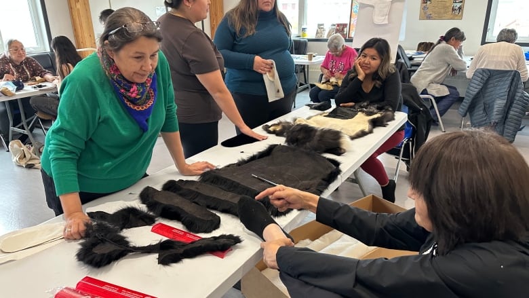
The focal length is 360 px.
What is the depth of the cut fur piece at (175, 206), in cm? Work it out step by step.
Endpoints: (140, 193), (217, 228)
True span ≈ 24.5 cm
Apparent span = √((217 − 140)² + (228 − 193)²) = 85 px
Depth = focal length × true span ÷ apparent span = 360 × 24.5 ÷ 85 = 103.8 cm
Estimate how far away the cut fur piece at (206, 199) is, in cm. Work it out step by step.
Endpoints: (164, 183), (237, 207)
True span ≈ 23.6 cm
Apparent span = √((237 − 164)² + (207 − 183)²) = 77 px
Depth = focal length × true span ÷ apparent span = 360 × 23.6 ÷ 77 = 110.3 cm
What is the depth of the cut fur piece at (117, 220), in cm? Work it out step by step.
Endpoints: (87, 213), (155, 221)
True span ≈ 19.3 cm
Apparent span = √((155 − 87)² + (221 − 213)²) = 68 px
Depth = focal length × true span ÷ apparent span = 360 × 19.3 ÷ 68 = 102.2 cm
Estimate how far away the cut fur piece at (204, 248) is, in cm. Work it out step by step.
Endpoints: (157, 258), (240, 237)
True span ≈ 20.5 cm
Apparent span = √((240 − 157)² + (258 − 237)²) = 86 px
Depth = focal length × true span ÷ apparent span = 360 × 20.5 ÷ 86 = 85.8 cm
